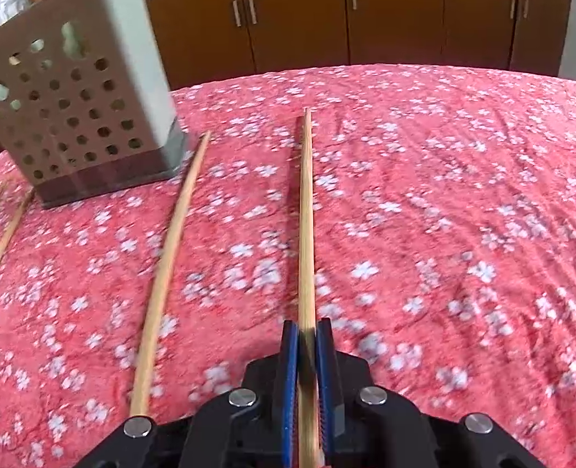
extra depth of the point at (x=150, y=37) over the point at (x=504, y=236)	3 cm
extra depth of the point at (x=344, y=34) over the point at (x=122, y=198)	96 cm
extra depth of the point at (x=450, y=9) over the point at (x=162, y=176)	85 cm
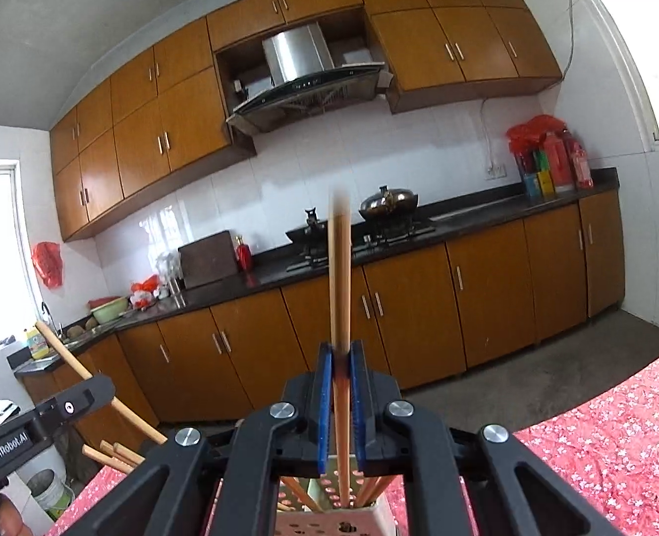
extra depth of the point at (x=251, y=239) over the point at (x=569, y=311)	66 cm
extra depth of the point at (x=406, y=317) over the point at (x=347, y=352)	124 cm
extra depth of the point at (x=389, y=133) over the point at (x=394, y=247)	44 cm
